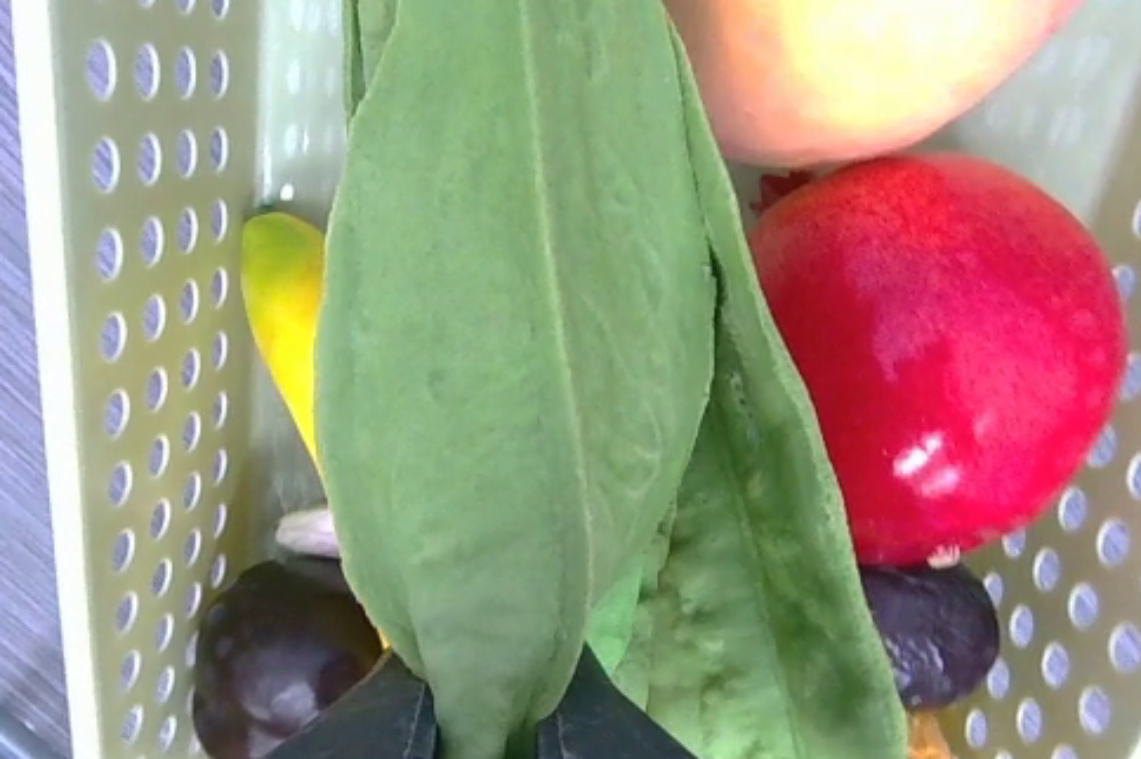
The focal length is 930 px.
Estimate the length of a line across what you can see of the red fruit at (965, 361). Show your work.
Actual size ≈ 6.9 cm
Edge pixels: (894, 158), (1024, 525)
Apparent size = √((1024 - 894)² + (525 - 158)²) = 389 px
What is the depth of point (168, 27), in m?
0.17
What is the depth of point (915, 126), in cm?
15.2
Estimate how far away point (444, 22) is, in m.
0.10
